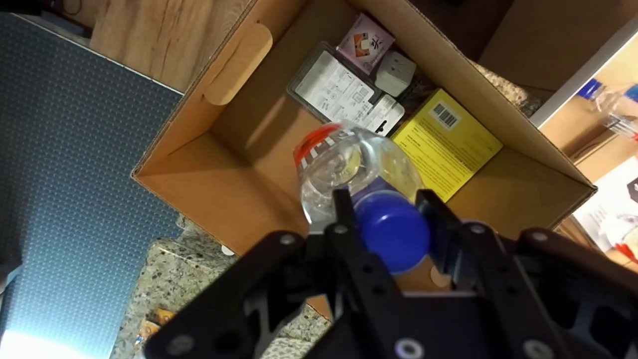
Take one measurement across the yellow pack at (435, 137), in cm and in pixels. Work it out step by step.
Physical size ~ 13.8 cm
Edges: (413, 117), (473, 174)
Size in pixels = sqrt((473 - 413)**2 + (174 - 117)**2) = 83 px
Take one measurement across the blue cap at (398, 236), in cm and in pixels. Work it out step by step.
Physical size ~ 3.5 cm
Edges: (367, 195), (418, 263)
Size in pixels = sqrt((418 - 367)**2 + (263 - 195)**2) = 85 px
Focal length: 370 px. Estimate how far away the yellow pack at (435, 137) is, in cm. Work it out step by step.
Distance from the camera = focal length * physical size / size in pixels = 370 * 13.8 / 83 = 61.5 cm
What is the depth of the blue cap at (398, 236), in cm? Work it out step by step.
Distance from the camera = focal length * physical size / size in pixels = 370 * 3.5 / 85 = 15.2 cm
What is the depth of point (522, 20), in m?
1.11
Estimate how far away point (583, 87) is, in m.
0.56
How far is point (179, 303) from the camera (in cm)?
61.8
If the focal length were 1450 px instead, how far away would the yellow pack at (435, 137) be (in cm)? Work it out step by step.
Distance from the camera = focal length * physical size / size in pixels = 1450 * 13.8 / 83 = 241.1 cm
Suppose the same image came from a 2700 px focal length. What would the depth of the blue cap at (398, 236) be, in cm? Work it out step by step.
Distance from the camera = focal length * physical size / size in pixels = 2700 * 3.5 / 85 = 111.2 cm
